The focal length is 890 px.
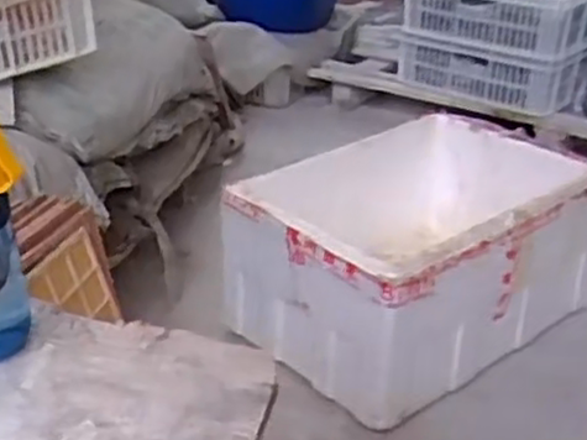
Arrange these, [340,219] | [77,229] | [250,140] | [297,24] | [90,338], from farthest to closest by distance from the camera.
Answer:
[297,24], [250,140], [340,219], [77,229], [90,338]

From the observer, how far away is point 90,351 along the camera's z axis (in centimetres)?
65.9

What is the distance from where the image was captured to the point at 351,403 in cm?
125.3

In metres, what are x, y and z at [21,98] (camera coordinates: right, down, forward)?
(-0.396, -0.177, 1.259)

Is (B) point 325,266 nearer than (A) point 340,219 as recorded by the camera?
Yes

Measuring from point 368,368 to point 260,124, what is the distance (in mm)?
1163

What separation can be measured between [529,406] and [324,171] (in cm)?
47.9

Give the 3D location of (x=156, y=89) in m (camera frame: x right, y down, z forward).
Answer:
(-0.248, -0.236, 1.586)

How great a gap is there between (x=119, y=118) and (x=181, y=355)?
0.860m

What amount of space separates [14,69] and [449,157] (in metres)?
0.763

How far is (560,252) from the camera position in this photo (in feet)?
4.493

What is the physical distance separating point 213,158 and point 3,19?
32.33 inches

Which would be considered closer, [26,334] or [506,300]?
[26,334]

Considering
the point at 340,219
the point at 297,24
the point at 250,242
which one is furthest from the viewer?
the point at 297,24

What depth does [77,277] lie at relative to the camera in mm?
1100

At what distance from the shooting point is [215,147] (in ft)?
6.560

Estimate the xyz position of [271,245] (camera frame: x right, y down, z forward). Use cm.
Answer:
(-3.2, 3.6, 126.6)

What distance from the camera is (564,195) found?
131.7cm

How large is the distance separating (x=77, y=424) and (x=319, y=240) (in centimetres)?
67.1

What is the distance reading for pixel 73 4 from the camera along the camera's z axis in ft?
4.313

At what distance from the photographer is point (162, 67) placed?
1.627 metres

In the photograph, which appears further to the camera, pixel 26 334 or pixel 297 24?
pixel 297 24

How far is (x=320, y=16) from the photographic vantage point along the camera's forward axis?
258.4 cm
